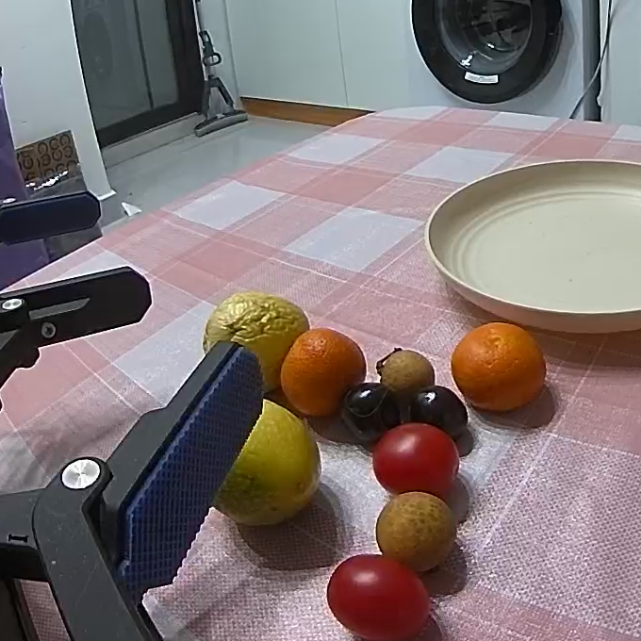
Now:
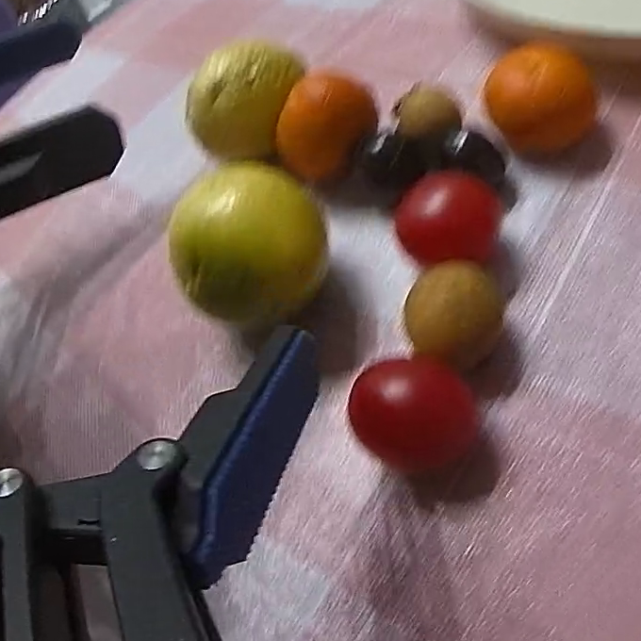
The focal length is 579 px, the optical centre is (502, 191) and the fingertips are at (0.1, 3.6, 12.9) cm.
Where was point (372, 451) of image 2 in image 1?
[344, 624]
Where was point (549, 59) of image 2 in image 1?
[506, 336]
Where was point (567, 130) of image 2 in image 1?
[518, 394]
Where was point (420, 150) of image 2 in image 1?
[397, 402]
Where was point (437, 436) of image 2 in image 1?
[396, 615]
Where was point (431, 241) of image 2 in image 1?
[400, 475]
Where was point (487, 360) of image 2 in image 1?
[439, 567]
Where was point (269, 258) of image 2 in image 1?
[272, 472]
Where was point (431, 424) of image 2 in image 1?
[392, 605]
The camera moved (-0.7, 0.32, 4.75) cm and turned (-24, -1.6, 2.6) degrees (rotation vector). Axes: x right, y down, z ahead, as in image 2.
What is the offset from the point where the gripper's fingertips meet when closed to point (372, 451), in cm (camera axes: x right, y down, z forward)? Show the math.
In image 1: (344, 624)
Lens distortion: too large to triangulate
Estimated depth ≈ 11.5 cm
Right of the camera ≈ -2.8 cm
Down from the camera ≈ 5.7 cm
Offset = (right, down, depth) - fingertips = (-2.8, 5.7, 11.5) - (0.1, 3.6, 12.9) = (-2.9, 2.1, -1.4) cm
Would closing now pinch that exact spot? maybe
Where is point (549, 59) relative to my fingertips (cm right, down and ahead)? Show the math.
In image 1: (506, 336)
Lens distortion: too large to triangulate
Estimated depth ≈ 18.7 cm
Right of the camera = (x - centre x) · depth / focal length = (549 - 502) · 18.7 / 579 = 1.5 cm
Down from the camera = (y - centre y) · depth / focal length = (59 - 191) · 18.7 / 579 = -4.3 cm
Offset = (right, down, depth) - fingertips = (1.5, -4.3, 18.7) - (0.1, 3.6, 12.9) = (1.4, -7.9, 5.8) cm
Would closing now pinch that exact spot? no
